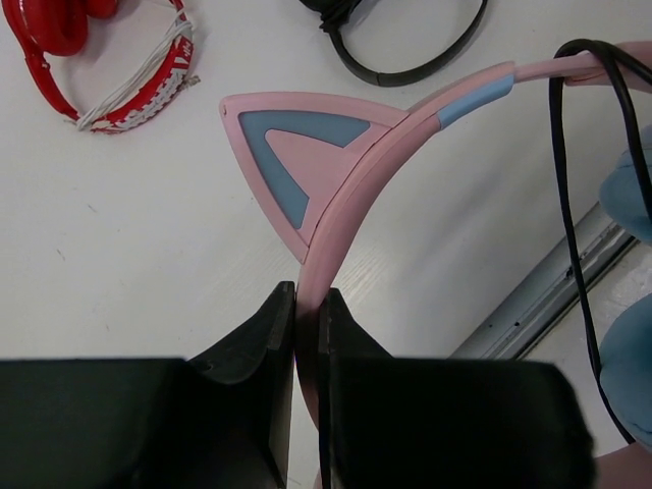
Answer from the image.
Quick one: depth of the spot at (401, 177)? Round it.
The camera sees the spot at (401, 177) at a depth of 0.37 meters.
The light blue earcup seen at (627, 183) is how far from the camera? Round it.
The photo places the light blue earcup seen at (627, 183) at a depth of 0.13 meters.
From the camera's point of view, which is nearer: the metal rail seen at (550, 295) or the spot at (113, 115)?
Of the metal rail seen at (550, 295) and the spot at (113, 115), nearest the camera position is the metal rail seen at (550, 295).
Estimate the camera's range to the spot at (297, 39). Round it.
Along the camera's viewing axis, the spot at (297, 39) is 0.40 meters out.
Depth to the spot at (98, 356), please. Round it.
The spot at (98, 356) has a depth from the camera of 0.43 meters.
Which is farther from the spot the photo was taken from, the spot at (83, 127) or the spot at (545, 278)?
Checking the spot at (83, 127) against the spot at (545, 278), the farther from the camera turns out to be the spot at (83, 127).
Based on this photo, what's the distance between the spot at (297, 39) and the spot at (113, 115)? Round it.
The straight-line distance between the spot at (297, 39) and the spot at (113, 115) is 0.21 meters.
